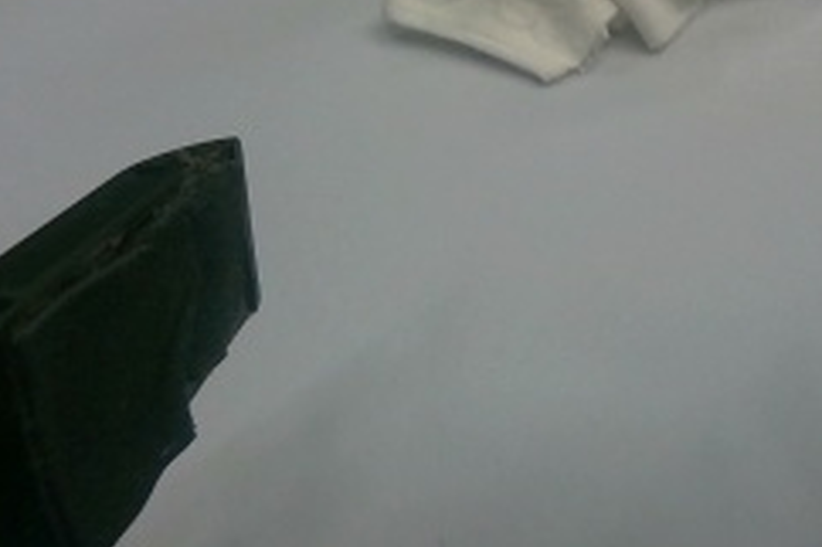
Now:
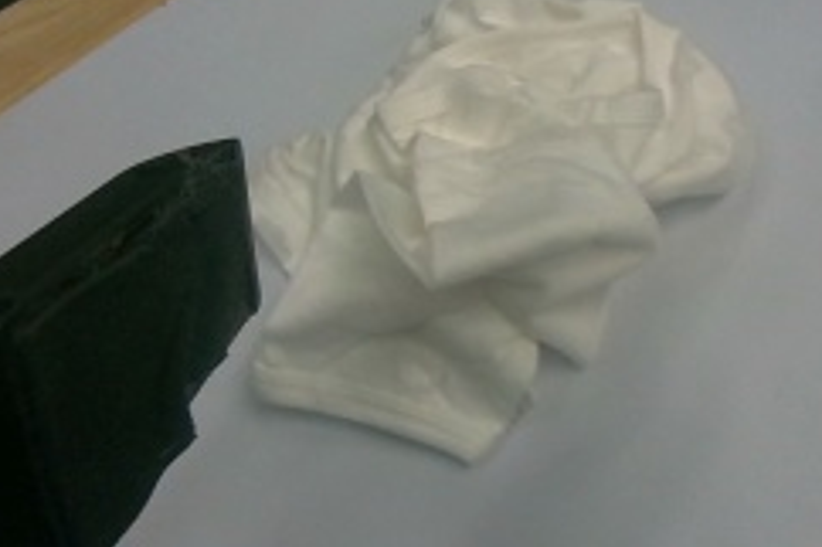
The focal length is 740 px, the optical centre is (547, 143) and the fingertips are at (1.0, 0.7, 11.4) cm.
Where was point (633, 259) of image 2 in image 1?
out of view
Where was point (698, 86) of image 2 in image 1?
out of view
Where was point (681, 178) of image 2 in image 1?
out of view
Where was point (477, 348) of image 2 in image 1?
out of view
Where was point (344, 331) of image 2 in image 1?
out of view
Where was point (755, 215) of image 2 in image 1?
out of view
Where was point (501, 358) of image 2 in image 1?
[583, 1]
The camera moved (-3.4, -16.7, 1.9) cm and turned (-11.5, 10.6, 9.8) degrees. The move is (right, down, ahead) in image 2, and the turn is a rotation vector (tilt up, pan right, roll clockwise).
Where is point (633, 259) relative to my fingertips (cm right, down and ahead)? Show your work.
Same point in image 1: out of view, so can't triangulate
Depth ≈ 23.1 cm
Right of the camera = (x − centre x) × depth / focal length = (633 − 547) × 23.1 / 740 = 2.7 cm
Down from the camera = (y − centre y) × depth / focal length = (259 − 143) × 23.1 / 740 = 3.6 cm
From the fingertips = (right, down, depth) − fingertips = (2.7, 3.6, 23.1) − (1.0, 0.7, 11.4) = (1.7, 2.9, 11.7) cm
Between the fingers? no
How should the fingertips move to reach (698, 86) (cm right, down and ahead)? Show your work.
Same point in image 1: out of view, so can't triangulate
Depth ≈ 28.0 cm
Right of the camera = (x − centre x) × depth / focal length = (698 − 547) × 28.0 / 740 = 5.7 cm
Down from the camera = (y − centre y) × depth / focal length = (86 − 143) × 28.0 / 740 = -2.2 cm
From the fingertips = (right, down, depth) − fingertips = (5.7, -2.2, 28.0) − (1.0, 0.7, 11.4) = (4.7, -2.9, 16.6) cm
Between the fingers? no
